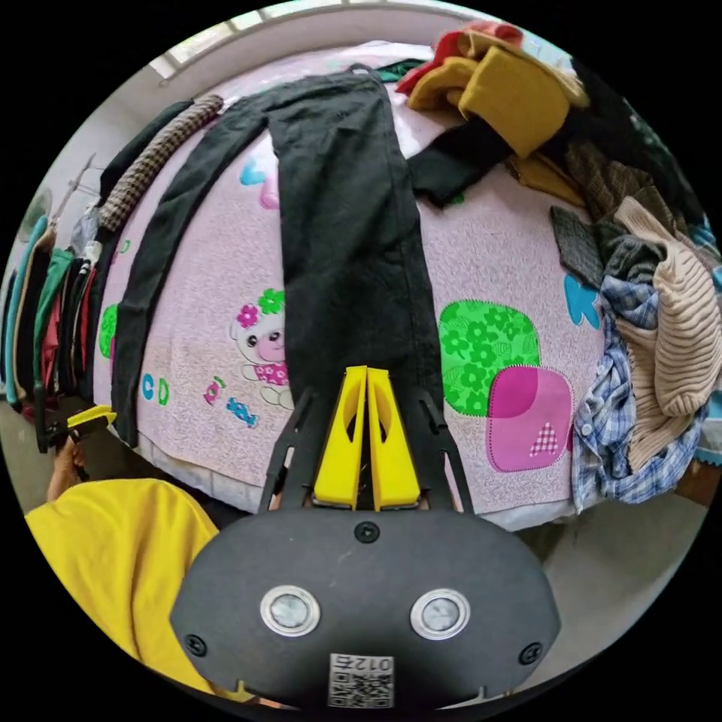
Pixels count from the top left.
- If I'm looking through this camera, how far away is the spot at (x=289, y=314), in m?
- 0.233 m
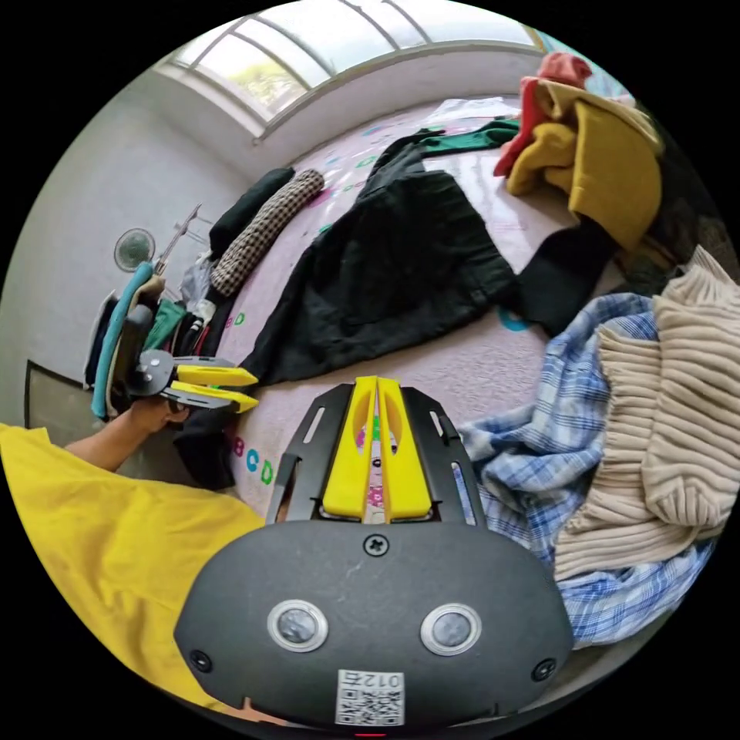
- If I'm looking through this camera, how far away is the spot at (x=200, y=432), in m?
- 0.367 m
